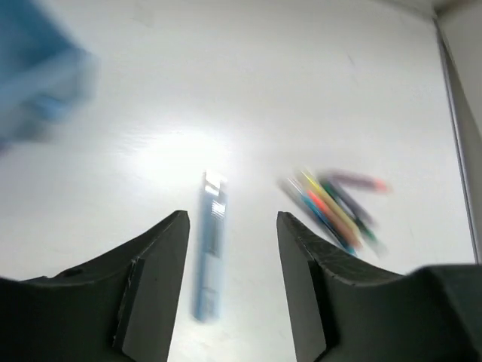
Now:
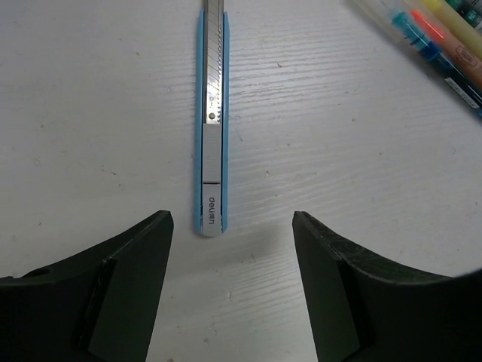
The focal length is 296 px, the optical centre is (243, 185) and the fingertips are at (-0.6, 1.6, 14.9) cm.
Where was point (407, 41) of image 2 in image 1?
[309, 209]
